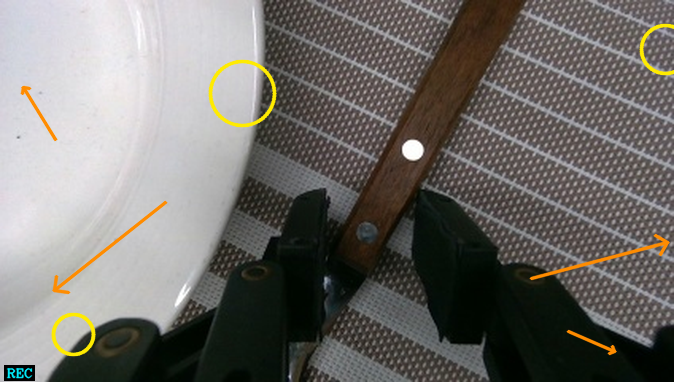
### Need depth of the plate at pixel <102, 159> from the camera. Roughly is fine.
It's roughly 5 inches from the lens.

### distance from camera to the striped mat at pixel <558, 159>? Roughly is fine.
The camera is 4 inches from the striped mat at pixel <558, 159>.

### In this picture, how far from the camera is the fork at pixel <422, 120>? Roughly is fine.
Somewhere near 4 inches.

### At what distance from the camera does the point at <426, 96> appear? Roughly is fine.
Estimated at 4 inches.

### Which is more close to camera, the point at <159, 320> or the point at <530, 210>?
The point at <159, 320>, I think.

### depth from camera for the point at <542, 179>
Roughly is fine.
It's about 4 inches away.

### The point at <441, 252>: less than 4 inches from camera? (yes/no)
Yes.

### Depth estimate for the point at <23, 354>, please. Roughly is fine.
4 inches from the camera.

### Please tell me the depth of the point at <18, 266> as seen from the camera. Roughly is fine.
Estimated at 4 inches.

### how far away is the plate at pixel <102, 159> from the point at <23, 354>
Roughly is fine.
About 2 inches, straight-line.

